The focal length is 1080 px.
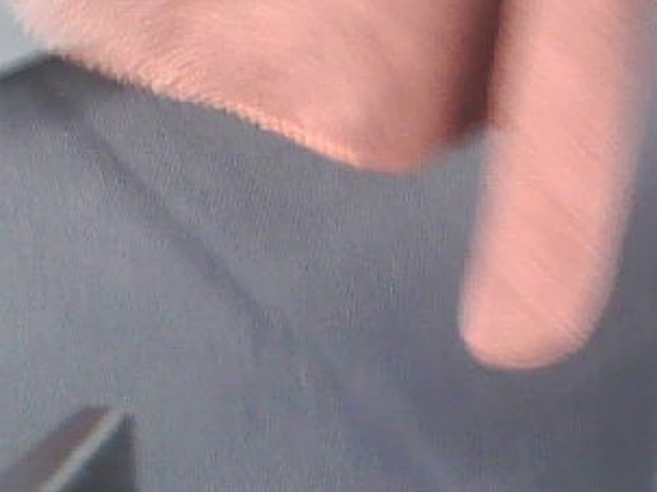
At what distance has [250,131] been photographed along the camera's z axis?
504 millimetres

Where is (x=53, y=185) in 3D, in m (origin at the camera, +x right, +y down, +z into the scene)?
(-0.120, -0.027, 0.482)

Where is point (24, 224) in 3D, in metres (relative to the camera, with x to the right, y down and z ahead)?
(-0.128, -0.009, 0.469)

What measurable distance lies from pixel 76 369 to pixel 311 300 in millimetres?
98

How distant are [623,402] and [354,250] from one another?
0.131 m

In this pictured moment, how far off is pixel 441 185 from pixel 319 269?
75 mm

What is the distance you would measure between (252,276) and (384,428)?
86mm

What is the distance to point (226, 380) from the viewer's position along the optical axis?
43.7 cm

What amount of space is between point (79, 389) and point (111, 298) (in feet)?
0.137

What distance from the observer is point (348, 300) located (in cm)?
46.3

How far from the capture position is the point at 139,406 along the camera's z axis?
1.404 ft

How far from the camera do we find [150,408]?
1.404 ft

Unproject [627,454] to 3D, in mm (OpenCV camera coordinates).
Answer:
(122, 85, 440)

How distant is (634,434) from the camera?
1.459 feet

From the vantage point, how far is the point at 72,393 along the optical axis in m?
0.428

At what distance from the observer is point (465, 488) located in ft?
1.393

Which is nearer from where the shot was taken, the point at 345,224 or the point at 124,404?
the point at 124,404

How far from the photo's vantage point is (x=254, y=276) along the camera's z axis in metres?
0.464

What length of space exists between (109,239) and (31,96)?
0.088m
